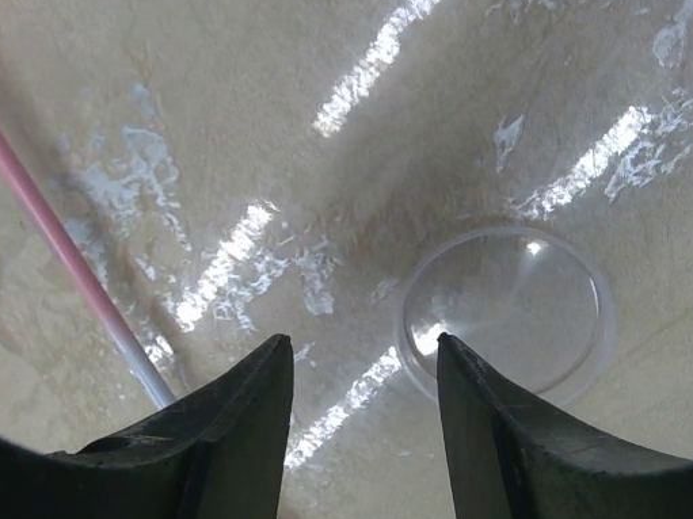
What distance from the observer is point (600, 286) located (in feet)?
0.514

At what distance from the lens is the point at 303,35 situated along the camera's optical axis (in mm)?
148

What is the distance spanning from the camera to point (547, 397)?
17.2 cm

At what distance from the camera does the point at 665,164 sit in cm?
14.2

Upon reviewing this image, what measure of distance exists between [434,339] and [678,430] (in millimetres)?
87

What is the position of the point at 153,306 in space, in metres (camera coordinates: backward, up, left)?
(-0.186, -0.017, 0.067)

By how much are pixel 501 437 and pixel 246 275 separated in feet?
0.378

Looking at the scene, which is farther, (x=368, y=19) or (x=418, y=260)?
(x=418, y=260)

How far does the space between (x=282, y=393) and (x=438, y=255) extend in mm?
65

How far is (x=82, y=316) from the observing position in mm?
193

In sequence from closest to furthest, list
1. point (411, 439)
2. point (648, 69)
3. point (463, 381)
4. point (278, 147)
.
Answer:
point (463, 381), point (648, 69), point (278, 147), point (411, 439)

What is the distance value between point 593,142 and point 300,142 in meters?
0.082

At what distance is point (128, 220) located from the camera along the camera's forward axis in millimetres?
177

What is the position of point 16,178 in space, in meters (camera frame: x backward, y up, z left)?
(-0.163, 0.024, 0.098)

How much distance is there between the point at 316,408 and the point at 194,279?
6.2 cm

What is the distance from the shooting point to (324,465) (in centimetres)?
19.8

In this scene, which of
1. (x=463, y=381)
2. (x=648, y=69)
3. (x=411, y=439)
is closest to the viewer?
(x=463, y=381)

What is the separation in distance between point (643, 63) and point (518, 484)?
0.118 meters

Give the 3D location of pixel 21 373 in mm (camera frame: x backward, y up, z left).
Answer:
(-207, -44, 126)

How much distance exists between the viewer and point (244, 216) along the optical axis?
6.66 inches

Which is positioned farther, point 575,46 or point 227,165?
point 227,165

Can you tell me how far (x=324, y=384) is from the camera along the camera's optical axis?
185 millimetres

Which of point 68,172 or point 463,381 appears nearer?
point 463,381
